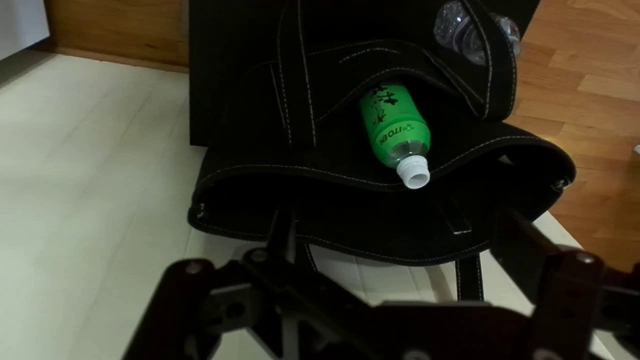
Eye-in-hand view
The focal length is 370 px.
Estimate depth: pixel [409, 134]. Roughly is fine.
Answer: Looking through the camera, pixel [409, 134] is about 0.39 m away.
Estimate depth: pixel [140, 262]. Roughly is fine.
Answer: Looking through the camera, pixel [140, 262] is about 0.49 m away.
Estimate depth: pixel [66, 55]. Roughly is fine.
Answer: Looking through the camera, pixel [66, 55] is about 0.95 m away.
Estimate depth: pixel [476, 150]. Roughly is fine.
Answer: Looking through the camera, pixel [476, 150] is about 0.38 m away.
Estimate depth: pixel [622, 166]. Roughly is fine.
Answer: Looking through the camera, pixel [622, 166] is about 1.43 m away.
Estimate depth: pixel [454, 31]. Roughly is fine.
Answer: Looking through the camera, pixel [454, 31] is about 0.52 m away.
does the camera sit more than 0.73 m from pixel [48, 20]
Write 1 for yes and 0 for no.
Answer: 1
